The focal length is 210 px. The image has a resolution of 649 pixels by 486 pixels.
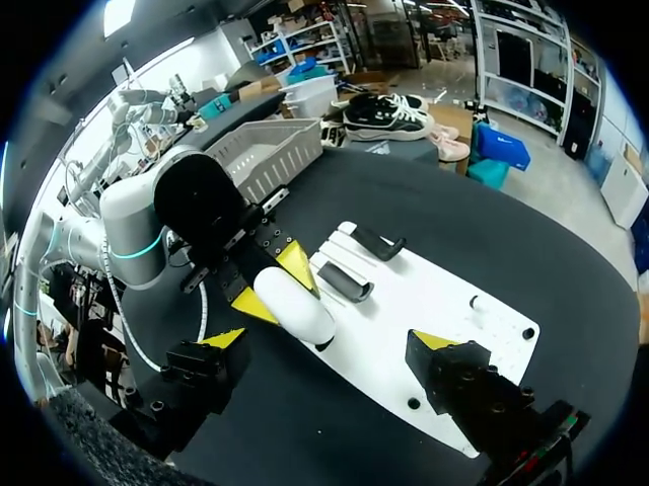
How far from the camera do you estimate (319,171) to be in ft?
1.30

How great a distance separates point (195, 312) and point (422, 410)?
0.35 metres

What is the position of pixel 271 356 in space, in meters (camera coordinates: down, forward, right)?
(0.124, 0.230, -0.069)

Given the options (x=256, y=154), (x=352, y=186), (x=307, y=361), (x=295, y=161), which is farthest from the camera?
(x=256, y=154)

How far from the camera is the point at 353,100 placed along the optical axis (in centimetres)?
59.7

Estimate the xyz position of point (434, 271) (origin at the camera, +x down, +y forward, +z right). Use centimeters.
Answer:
(2.0, 22.2, 12.0)

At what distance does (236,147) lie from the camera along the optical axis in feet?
1.84

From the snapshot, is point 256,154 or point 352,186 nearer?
point 352,186

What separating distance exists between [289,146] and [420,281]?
1.045 feet

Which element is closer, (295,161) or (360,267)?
(360,267)

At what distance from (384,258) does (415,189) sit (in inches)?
5.67

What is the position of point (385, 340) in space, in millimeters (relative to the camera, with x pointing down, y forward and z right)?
(88, 200, 58)

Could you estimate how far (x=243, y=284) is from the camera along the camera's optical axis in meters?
0.14

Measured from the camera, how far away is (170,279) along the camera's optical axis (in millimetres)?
367

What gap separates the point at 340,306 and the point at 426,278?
10.2 cm

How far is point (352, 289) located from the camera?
0.21m

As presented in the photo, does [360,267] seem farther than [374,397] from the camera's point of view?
Yes

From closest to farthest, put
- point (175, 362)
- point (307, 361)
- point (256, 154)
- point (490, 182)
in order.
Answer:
point (175, 362), point (307, 361), point (256, 154), point (490, 182)

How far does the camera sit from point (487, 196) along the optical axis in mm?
259

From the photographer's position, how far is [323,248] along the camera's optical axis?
28.3 cm

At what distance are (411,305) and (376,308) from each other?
3.8 centimetres

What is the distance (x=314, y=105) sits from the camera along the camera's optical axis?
1367 millimetres

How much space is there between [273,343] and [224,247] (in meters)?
0.14
